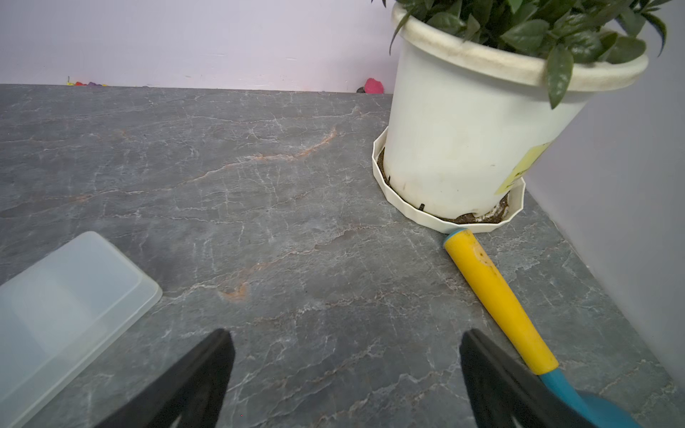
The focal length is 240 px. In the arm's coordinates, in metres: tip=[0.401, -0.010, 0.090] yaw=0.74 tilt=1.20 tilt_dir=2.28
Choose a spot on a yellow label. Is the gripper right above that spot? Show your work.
Yellow label: at (536, 150)
Going straight down, the gripper lands at: (335, 382)
Error right in the image ≈ 0.140 m
Error up in the image ≈ 0.122 m
Image right, in the arm's axes = (cos(yaw), sin(yaw)) = (cos(0.74), sin(0.74)) = (0.738, 0.674)
Image up, in the arm's axes = (-sin(yaw), cos(yaw)) = (-0.674, 0.738)
Move = error right × image right + error up × image up = 0.140 × (0.738, 0.674) + 0.122 × (-0.674, 0.738) = (0.021, 0.184) m
Goal = tip + move = (0.401, -0.010) + (0.021, 0.184) = (0.422, 0.174) m
Length of the move = √(0.021² + 0.184²) = 0.185 m
Lined up (within 0.02 m)? 0.185 ≥ 0.02, so no
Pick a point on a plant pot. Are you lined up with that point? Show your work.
Plant pot: at (474, 123)
Going straight down, the gripper lands at: (335, 382)
Error right in the image ≈ 0.087 m
Error up in the image ≈ 0.124 m
Image right, in the arm's axes = (cos(yaw), sin(yaw)) = (cos(0.74), sin(0.74)) = (0.738, 0.674)
Image up, in the arm's axes = (-sin(yaw), cos(yaw)) = (-0.674, 0.738)
Move = error right × image right + error up × image up = 0.087 × (0.738, 0.674) + 0.124 × (-0.674, 0.738) = (-0.019, 0.150) m
Goal = tip + move = (0.401, -0.010) + (-0.019, 0.150) = (0.382, 0.140) m
Length of the move = √((-0.019)² + 0.150²) = 0.151 m
Lined up (within 0.02 m)? 0.151 ≥ 0.02, so no
